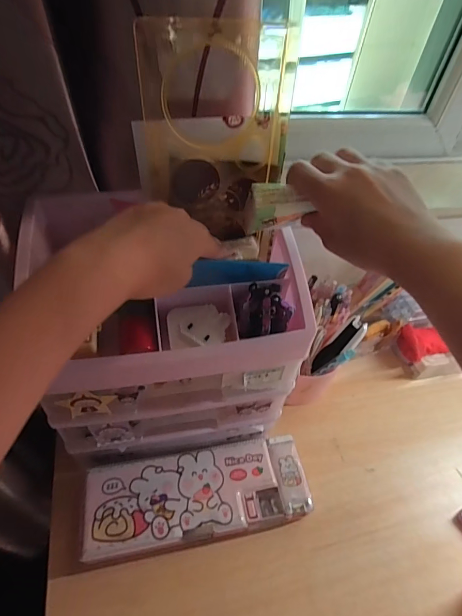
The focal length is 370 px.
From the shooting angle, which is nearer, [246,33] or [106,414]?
[246,33]

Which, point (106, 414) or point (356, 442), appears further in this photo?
point (356, 442)

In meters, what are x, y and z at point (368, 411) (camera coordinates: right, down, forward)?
(0.192, 0.145, 0.519)

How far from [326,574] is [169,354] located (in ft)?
1.001

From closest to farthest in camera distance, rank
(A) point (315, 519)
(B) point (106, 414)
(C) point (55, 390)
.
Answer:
(C) point (55, 390) → (B) point (106, 414) → (A) point (315, 519)

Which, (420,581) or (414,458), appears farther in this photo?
(414,458)

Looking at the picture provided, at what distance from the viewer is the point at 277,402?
40.3cm

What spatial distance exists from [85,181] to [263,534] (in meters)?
0.408

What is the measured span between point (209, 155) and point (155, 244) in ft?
0.302

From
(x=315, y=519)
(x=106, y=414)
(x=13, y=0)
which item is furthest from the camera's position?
(x=315, y=519)

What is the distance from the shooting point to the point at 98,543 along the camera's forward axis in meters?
0.362

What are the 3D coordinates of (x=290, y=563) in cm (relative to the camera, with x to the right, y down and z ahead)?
(6.3, 27.3, 39.7)

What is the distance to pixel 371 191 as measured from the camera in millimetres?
221

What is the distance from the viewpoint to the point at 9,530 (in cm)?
77.1

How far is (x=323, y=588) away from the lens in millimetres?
384

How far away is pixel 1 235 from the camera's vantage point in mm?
300

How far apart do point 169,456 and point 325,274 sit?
0.959 ft

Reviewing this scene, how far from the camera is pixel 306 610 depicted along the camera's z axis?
372mm

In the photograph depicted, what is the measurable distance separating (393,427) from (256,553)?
247 mm

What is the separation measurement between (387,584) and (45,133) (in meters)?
0.531

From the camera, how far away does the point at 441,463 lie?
484mm

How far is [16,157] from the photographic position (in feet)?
0.981

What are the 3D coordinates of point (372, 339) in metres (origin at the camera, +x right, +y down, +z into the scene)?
(0.216, 0.048, 0.566)
